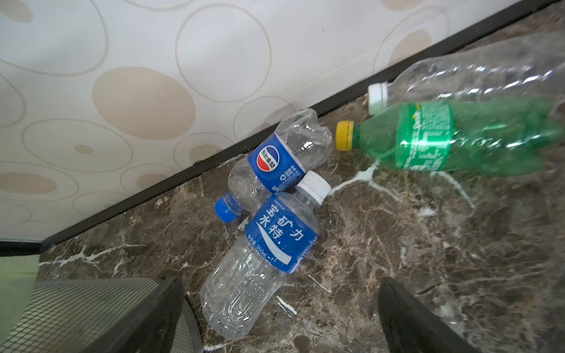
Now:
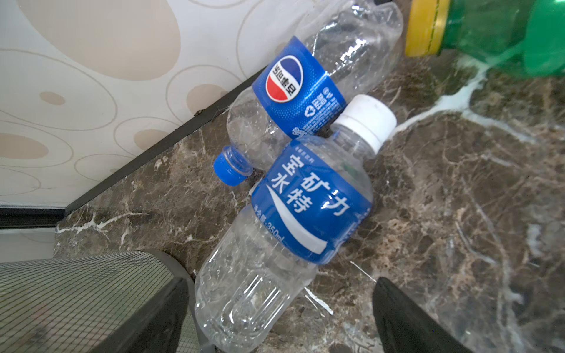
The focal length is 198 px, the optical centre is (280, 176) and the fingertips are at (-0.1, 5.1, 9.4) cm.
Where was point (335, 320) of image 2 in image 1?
[298, 318]
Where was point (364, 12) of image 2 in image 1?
[312, 130]
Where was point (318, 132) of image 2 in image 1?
[288, 189]
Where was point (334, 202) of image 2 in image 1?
[295, 232]
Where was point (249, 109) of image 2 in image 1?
[244, 172]
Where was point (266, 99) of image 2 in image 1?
[257, 168]
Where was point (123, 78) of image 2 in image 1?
[145, 138]
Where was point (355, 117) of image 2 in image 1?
[307, 184]
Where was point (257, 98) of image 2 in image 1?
[250, 167]
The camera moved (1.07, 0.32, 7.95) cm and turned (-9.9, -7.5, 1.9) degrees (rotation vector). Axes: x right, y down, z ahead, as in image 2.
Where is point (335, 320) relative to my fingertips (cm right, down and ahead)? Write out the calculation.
In image 1: (298, 318)
Lens distortion: small
With the camera's turn undone = (298, 318) rotated by (9.9, 7.5, -1.9) degrees = (325, 273)
Disparity in y = 273 - 320 = -47 px
Pixels from centre = 273 - 176 = 97 px
Depth = (focal length * move down - pixels from centre * move ahead) / disparity = (198 * 0.32 - 97 * 7.95) / (-47) = (63.36 - 771.15) / (-47) = -707.79 / (-47) = 15.1 cm
Right of the camera ~ 4.2 cm
Down from the camera ~ 10.3 cm
From the fingertips = (right, down, depth) - fingertips = (4.2, 10.3, 15.1) - (-0.1, 5.1, 9.4) = (4.3, 5.2, 5.7) cm
Would the fingertips close on that exact spot? no
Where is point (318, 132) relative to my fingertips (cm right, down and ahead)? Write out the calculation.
In image 1: (288, 189)
Lens distortion: small, but non-square pixels can throw off triangulation
Depth ~ 14.5 cm
Right of the camera ~ 2.8 cm
Down from the camera ~ -3.0 cm
From the fingertips = (right, down, depth) - fingertips = (2.8, -3.0, 14.5) - (-0.1, 5.1, 9.4) = (2.9, -8.1, 5.1) cm
Would the fingertips close on that exact spot? no
